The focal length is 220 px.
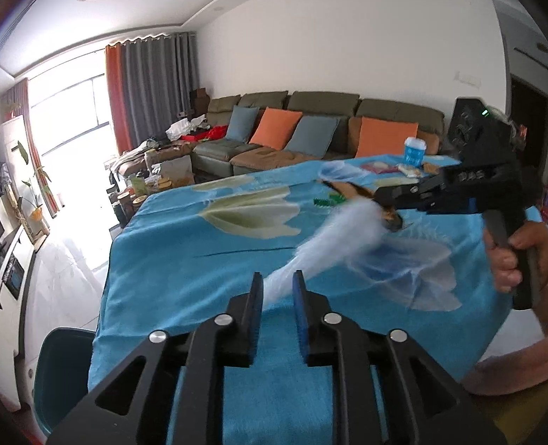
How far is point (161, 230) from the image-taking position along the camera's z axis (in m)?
0.257

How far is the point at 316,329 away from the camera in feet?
0.233

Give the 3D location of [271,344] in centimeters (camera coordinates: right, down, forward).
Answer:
(-0.2, 8.8, 13.9)

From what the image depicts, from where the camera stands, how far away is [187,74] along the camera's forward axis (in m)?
2.810

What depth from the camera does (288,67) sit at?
185.5 cm

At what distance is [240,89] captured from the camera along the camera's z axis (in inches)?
96.86

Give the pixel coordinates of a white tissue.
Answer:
(331, 235)

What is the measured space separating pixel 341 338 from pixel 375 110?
68.95 inches

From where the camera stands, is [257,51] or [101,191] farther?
[101,191]

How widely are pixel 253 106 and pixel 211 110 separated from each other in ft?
3.004

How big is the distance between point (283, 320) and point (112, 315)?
168mm

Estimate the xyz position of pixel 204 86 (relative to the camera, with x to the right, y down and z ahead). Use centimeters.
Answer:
(-117.1, -226.8, 296.4)

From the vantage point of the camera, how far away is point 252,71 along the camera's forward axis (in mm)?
2189

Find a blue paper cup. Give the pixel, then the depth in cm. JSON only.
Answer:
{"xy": [414, 151], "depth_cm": 43.0}

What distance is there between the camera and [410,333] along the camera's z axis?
0.132 meters

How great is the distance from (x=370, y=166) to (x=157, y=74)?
11.958 feet

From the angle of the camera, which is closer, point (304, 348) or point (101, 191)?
point (304, 348)

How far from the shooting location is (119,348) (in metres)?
0.125

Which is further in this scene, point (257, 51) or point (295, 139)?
point (257, 51)

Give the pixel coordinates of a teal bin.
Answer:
(60, 376)
